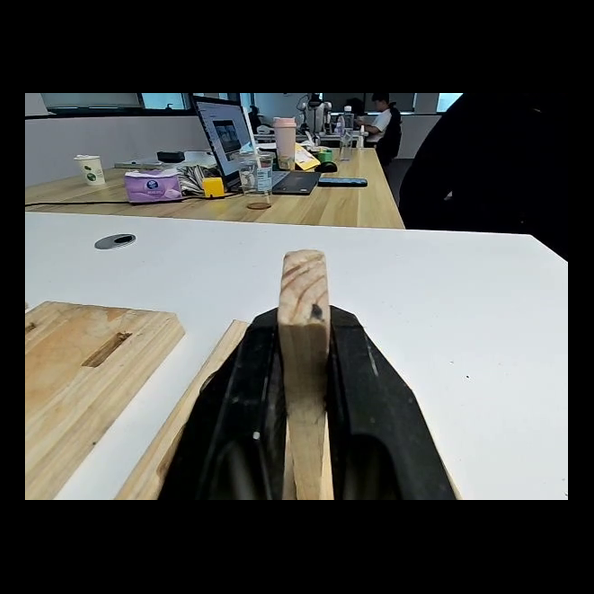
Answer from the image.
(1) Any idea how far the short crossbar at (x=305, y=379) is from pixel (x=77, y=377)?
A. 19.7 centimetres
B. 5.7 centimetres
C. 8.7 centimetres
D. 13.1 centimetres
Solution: A
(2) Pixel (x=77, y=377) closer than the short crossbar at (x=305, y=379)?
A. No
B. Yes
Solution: A
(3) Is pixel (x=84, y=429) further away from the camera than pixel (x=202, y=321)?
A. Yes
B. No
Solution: B
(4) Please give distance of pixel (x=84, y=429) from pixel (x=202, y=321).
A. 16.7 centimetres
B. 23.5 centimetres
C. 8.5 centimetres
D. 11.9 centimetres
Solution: D
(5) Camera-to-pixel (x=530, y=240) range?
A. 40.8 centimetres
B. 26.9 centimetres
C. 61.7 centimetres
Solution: A
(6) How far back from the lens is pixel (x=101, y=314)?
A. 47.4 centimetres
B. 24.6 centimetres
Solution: B
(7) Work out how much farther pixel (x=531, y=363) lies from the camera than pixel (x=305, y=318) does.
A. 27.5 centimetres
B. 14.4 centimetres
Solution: B
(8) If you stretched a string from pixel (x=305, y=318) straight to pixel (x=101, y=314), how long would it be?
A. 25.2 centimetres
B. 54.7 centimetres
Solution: A
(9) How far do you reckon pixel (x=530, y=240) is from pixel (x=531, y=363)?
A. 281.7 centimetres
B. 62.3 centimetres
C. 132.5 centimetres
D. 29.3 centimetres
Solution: D
